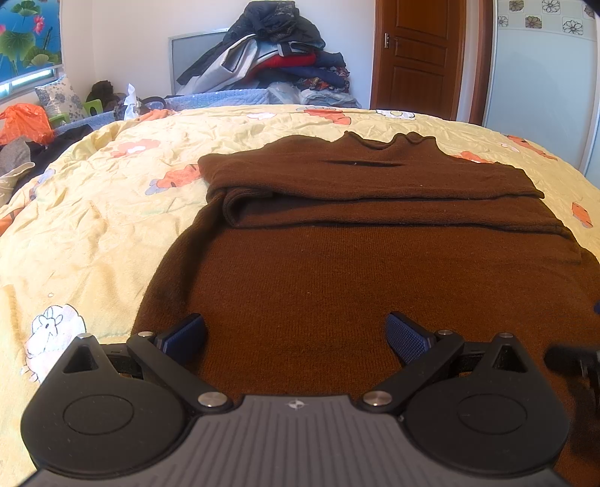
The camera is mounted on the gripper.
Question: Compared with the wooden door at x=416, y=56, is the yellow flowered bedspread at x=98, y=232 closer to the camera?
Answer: yes

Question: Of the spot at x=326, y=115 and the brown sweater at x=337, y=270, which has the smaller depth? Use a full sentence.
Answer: Out of the spot at x=326, y=115 and the brown sweater at x=337, y=270, closest to the camera is the brown sweater at x=337, y=270.

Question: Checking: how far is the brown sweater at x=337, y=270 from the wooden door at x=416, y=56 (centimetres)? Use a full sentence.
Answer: As the crow flies, the brown sweater at x=337, y=270 to the wooden door at x=416, y=56 is 267.0 centimeters.

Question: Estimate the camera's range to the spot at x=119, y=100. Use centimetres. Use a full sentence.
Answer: The spot at x=119, y=100 lies at roughly 197.9 centimeters from the camera.

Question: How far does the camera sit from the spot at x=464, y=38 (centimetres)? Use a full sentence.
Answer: Looking through the camera, the spot at x=464, y=38 is about 167.8 centimeters away.

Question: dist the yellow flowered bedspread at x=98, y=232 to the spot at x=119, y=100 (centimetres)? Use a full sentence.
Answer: The distance of the yellow flowered bedspread at x=98, y=232 from the spot at x=119, y=100 is about 269.4 centimeters.

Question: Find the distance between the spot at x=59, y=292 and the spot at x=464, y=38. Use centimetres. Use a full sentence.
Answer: The distance from the spot at x=59, y=292 to the spot at x=464, y=38 is 304.8 centimeters.

